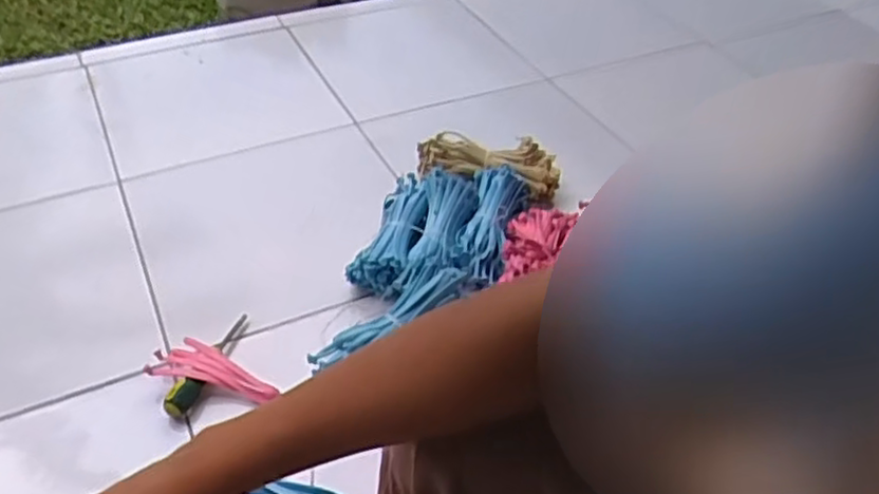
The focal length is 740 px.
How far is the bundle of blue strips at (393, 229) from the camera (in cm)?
103.5
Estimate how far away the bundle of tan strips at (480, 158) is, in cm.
117.0
